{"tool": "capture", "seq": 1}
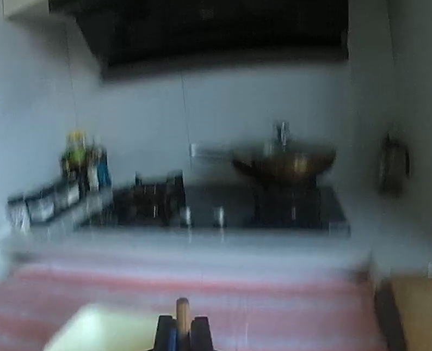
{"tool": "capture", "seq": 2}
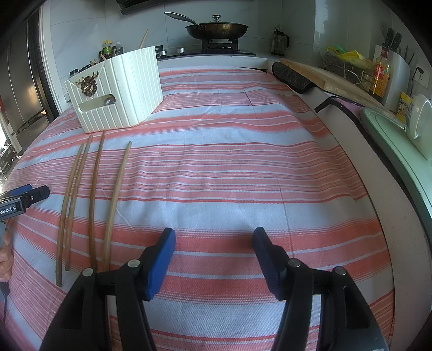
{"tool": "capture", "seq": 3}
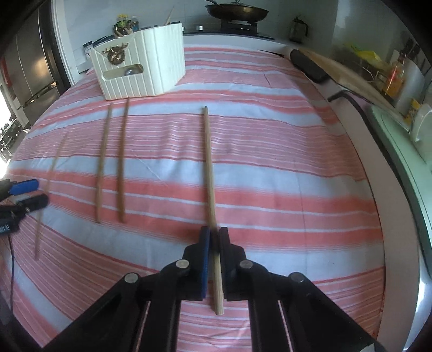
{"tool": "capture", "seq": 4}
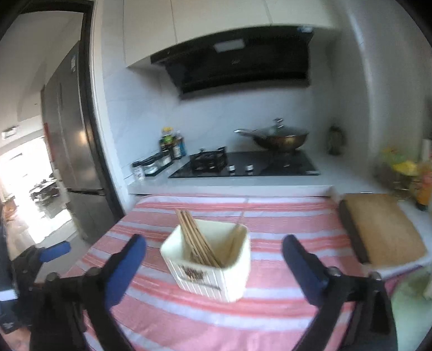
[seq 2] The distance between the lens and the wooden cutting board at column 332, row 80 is 21.9 centimetres.
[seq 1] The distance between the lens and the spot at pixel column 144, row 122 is 129.7 centimetres.
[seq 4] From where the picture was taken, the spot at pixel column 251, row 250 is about 42.9 centimetres away.
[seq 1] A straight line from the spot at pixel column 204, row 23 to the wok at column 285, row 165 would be 54.3 centimetres long.
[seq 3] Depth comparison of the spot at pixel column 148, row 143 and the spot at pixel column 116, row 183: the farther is the spot at pixel column 148, row 143.
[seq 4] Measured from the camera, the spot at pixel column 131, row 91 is 91.1 centimetres away.
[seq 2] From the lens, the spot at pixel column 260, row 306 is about 8.7 centimetres away.
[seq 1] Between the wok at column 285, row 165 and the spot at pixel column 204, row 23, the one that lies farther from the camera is the spot at pixel column 204, row 23.
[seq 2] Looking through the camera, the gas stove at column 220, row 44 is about 59.6 centimetres away.
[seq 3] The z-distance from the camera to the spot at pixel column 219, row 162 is 16.6 centimetres.
